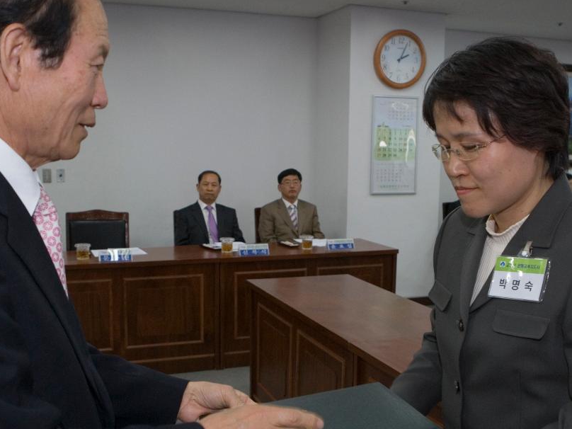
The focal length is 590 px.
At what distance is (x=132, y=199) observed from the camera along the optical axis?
608 centimetres

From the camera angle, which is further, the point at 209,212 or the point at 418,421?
the point at 209,212

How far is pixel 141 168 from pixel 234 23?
73.7 inches

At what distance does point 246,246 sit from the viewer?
4611mm

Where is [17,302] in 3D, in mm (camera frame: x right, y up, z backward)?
(-366, -120, -772)

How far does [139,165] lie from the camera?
19.9 feet

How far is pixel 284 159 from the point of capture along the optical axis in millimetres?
6691

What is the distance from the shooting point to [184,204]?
630 centimetres

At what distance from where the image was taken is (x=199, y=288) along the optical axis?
171 inches

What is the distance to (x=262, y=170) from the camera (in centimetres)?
661

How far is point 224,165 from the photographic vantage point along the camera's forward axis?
6.42 meters

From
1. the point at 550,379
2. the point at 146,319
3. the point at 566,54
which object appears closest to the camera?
the point at 550,379

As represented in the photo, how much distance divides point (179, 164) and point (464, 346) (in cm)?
530

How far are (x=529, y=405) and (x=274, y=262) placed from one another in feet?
11.2

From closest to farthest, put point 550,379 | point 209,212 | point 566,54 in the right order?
1. point 550,379
2. point 209,212
3. point 566,54

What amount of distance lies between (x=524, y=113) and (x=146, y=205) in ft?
17.6

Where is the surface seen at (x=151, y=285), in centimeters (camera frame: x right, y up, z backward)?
(-98, -52, -421)

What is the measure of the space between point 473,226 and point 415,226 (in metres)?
5.35

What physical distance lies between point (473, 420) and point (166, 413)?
0.63 metres

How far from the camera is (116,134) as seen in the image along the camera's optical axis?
5946 mm

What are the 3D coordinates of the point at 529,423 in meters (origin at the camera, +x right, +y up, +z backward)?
(0.46, -0.40, -1.15)

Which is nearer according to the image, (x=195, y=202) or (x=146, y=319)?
(x=146, y=319)

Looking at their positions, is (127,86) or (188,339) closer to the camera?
(188,339)
